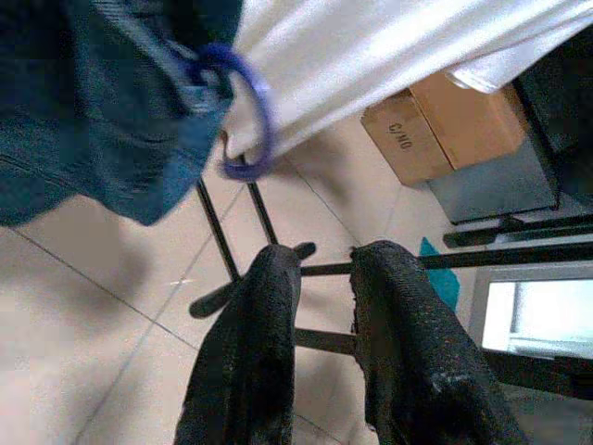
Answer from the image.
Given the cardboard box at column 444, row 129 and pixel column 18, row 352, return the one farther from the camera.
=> the cardboard box at column 444, row 129
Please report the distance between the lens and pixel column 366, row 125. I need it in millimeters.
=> 1276 mm
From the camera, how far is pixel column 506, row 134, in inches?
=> 42.3 in
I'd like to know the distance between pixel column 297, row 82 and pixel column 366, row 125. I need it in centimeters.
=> 72.3 cm
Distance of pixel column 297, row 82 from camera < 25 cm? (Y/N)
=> N
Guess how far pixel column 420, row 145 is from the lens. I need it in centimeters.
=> 123.0 cm
